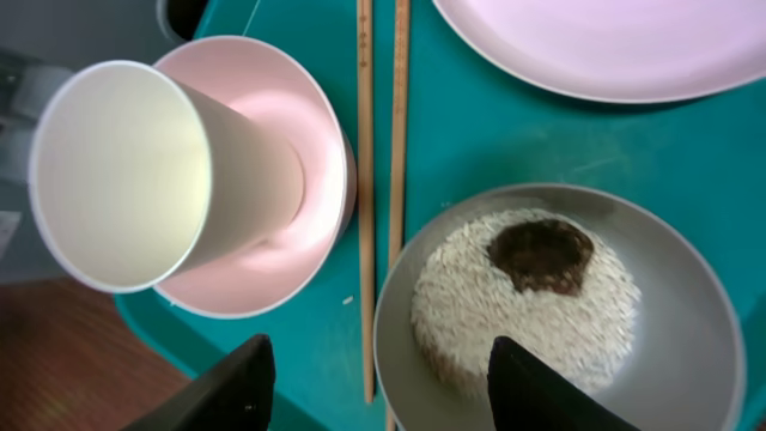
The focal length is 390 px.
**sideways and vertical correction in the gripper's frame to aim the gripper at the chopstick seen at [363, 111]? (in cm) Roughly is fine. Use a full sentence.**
The sideways and vertical offset from the gripper's axis to the chopstick seen at [363, 111] is 1 centimetre to the left and 4 centimetres up.

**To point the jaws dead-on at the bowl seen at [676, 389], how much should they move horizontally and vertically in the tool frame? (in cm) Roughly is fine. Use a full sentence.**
The sideways and vertical offset from the gripper's axis to the bowl seen at [676, 389] is 10 centimetres right and 4 centimetres down.

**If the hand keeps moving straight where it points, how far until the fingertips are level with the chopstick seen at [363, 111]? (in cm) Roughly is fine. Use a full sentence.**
Moving straight along its axis, the tool tip reaches the level of the chopstick seen at [363, 111] after 12 centimetres.

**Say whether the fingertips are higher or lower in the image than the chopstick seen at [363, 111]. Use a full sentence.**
The fingertips are lower in the image.

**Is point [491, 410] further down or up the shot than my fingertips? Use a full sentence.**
In the shot, point [491, 410] appears further down.

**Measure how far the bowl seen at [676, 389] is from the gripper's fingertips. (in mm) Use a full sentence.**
The Euclidean distance from the gripper fingertips to the bowl seen at [676, 389] is 112 millimetres.

